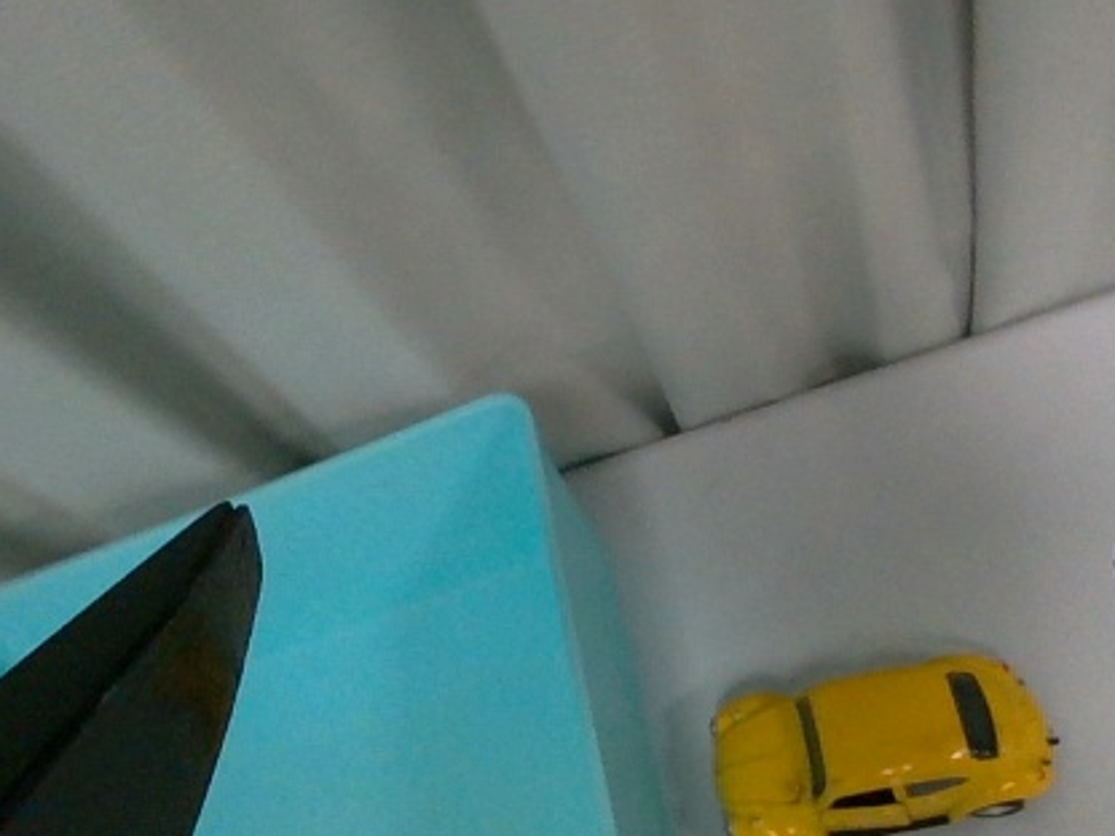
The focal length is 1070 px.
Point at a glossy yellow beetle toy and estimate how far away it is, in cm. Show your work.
Position in the image: (936, 740)
Edges: (720, 783), (1047, 722)
Span in pixels = √((1047 - 720)² + (783 - 722)²) = 333 px
True span ≈ 10.4 cm
Depth = focal length · true span / span in pixels = 1070 · 10.4 / 333 = 33.4 cm
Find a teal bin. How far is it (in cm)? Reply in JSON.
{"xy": [443, 751], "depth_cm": 40.3}
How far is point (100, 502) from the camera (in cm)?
40.1
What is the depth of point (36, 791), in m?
0.066
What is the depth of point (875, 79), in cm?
31.6
